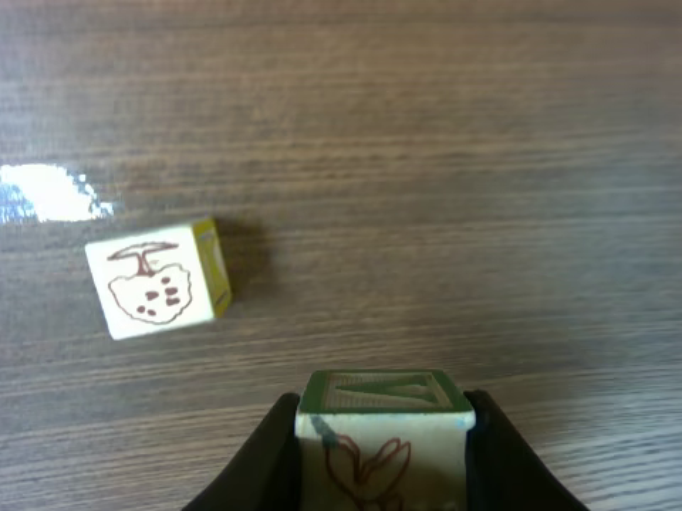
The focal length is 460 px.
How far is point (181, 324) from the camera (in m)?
0.135
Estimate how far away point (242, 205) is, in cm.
16.2
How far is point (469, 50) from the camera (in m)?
0.165
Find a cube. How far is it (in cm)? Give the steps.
Pixel: (157, 268)
Edges: (149, 232), (170, 329)
Size in the image = √((170 - 149)² + (329 - 232)²) = 99 px
Physical size ≈ 2.9 cm
Distance from the camera = focal length · physical size / size in the image = 460 · 2.9 / 99 = 13.5 cm
